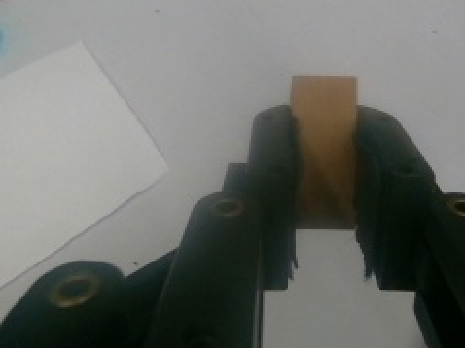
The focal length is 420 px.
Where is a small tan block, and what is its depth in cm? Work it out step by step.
Position in the image: (323, 104)
Edge pixels: (323, 76), (323, 228)
Size in pixels = 228 - 76 = 152 px
True size: about 3.5 cm
Depth = focal length * true size / size in pixels = 420 * 3.5 / 152 = 9.7 cm
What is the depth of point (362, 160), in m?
0.091
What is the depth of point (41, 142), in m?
0.217
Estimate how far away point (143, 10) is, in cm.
26.1
